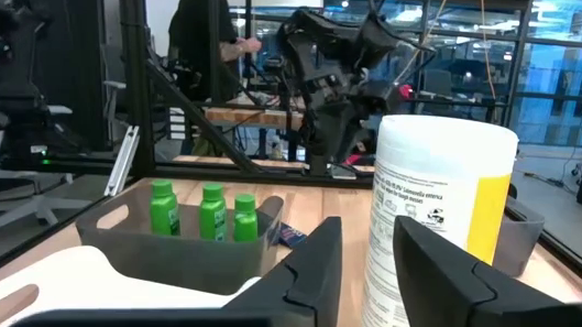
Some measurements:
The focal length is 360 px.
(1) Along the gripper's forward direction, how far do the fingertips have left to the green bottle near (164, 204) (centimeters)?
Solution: 29.0 cm along the approach axis.
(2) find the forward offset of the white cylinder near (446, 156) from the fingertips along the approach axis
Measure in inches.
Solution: 5.3 in or so.
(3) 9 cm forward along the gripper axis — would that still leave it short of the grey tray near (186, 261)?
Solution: yes
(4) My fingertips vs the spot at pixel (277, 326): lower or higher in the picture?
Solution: The fingertips are higher in the picture.
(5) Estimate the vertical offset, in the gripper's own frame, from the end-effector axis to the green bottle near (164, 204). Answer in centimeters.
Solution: It's 12.5 cm down.
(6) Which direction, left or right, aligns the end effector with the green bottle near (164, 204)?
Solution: Should be left.
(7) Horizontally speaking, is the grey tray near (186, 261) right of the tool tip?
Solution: no
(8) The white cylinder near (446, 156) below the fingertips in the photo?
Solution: No.
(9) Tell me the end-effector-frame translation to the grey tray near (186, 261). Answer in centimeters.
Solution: The gripper should go 16.1 cm left, 14.4 cm down and 20.0 cm forward.
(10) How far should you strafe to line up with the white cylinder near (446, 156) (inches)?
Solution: Best guess: 2.4 in right.
